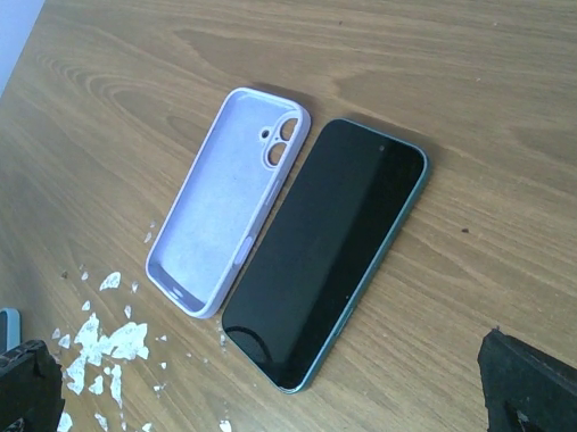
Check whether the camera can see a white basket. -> Nope
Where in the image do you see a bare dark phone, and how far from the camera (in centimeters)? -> [326, 249], 24.3 centimetres
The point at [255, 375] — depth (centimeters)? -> 25.8 centimetres
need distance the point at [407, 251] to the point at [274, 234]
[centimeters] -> 7.8 centimetres
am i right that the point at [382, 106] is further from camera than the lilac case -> Nope
